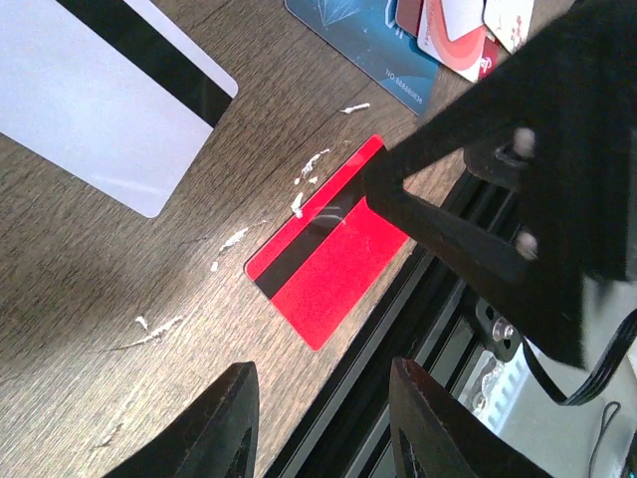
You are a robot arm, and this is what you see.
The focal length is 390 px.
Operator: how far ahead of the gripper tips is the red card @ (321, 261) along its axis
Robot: 7.4 cm
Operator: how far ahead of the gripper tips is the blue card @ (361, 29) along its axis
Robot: 11.2 cm
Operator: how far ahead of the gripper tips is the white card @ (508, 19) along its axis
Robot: 18.5 cm
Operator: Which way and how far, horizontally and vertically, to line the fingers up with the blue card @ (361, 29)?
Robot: 1.6 cm right; 8.4 cm up
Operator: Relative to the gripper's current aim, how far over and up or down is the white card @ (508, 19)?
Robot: 10.7 cm right; 9.5 cm up
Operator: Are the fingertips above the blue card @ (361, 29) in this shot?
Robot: no
